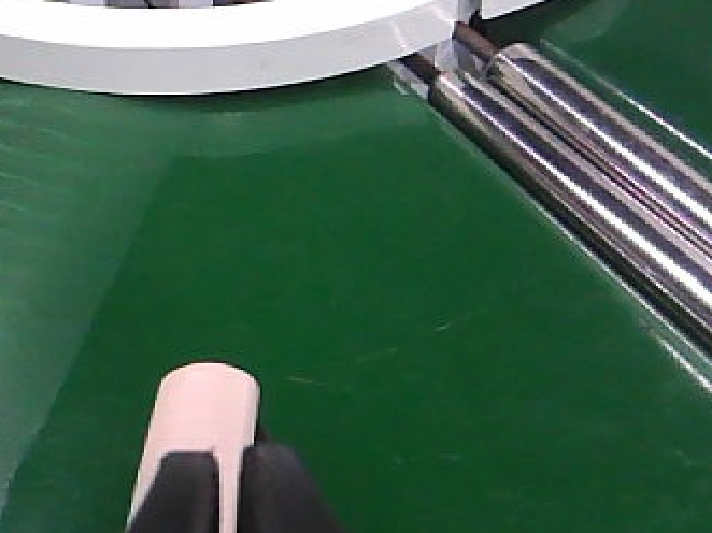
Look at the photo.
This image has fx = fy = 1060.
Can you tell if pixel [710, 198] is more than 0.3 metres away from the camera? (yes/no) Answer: Yes.
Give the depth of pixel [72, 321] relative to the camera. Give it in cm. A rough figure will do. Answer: 47 centimetres.
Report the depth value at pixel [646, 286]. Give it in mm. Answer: 512 millimetres.
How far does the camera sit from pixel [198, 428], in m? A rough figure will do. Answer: 0.36 metres.
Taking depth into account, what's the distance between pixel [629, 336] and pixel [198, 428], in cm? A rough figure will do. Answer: 21 centimetres.
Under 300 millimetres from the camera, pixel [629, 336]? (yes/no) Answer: No.
